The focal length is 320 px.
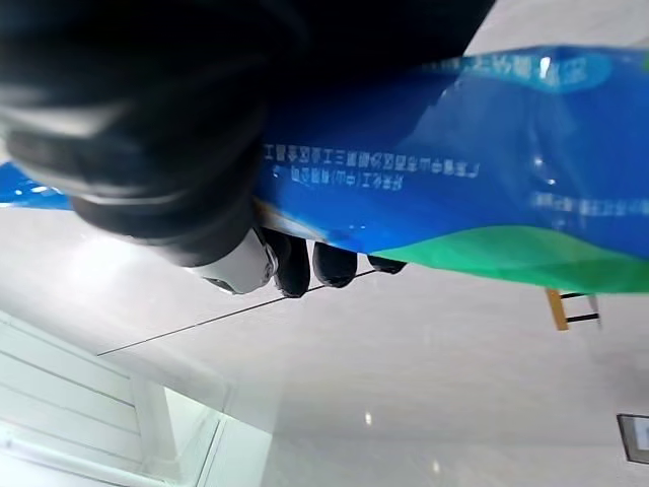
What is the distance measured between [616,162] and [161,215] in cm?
8.3

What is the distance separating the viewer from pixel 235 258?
3.45 inches

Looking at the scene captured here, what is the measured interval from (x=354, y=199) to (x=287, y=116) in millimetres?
25

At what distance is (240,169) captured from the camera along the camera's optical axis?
0.068 meters

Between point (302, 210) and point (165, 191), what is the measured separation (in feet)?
0.100

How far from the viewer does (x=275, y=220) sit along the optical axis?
85mm

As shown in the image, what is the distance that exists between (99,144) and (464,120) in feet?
0.211

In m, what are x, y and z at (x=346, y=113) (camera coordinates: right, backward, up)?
(0.008, -0.069, 0.031)

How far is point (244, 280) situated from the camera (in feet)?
0.330

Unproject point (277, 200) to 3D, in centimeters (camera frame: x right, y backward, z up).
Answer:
(-0.8, -7.9, 1.5)

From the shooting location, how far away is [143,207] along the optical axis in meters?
0.063

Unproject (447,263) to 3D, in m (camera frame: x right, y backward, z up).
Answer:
(0.033, -0.076, -0.001)

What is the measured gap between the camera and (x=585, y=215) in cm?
5.6

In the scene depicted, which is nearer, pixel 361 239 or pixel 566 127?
pixel 566 127

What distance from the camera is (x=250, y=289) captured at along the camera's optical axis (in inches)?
4.24

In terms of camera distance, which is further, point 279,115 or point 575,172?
point 279,115

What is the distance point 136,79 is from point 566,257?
7.9 centimetres

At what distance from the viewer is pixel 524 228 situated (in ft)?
0.199

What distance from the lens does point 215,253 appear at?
0.264ft
